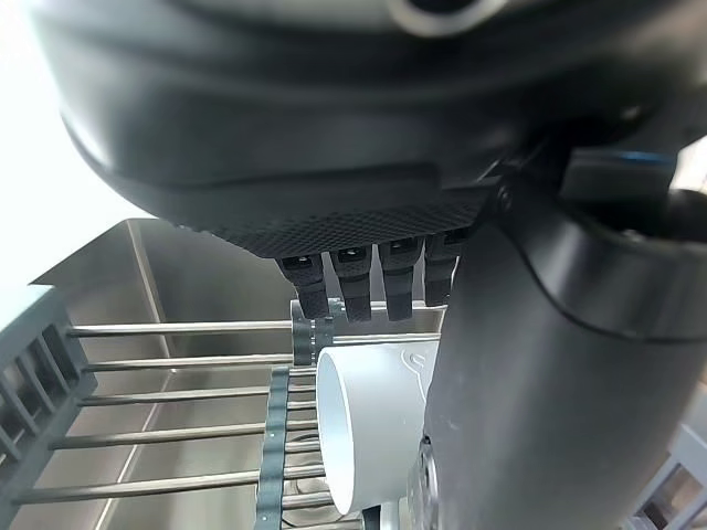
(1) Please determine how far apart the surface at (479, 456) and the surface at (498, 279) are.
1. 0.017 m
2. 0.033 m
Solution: 2
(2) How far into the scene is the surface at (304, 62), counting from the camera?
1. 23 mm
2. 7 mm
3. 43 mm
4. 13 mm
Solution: 3
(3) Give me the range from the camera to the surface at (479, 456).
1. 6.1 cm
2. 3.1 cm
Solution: 1
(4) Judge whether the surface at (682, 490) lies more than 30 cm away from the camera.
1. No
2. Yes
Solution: 1
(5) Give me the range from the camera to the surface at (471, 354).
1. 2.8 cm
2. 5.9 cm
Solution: 2
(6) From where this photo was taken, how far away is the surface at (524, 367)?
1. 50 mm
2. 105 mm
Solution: 1
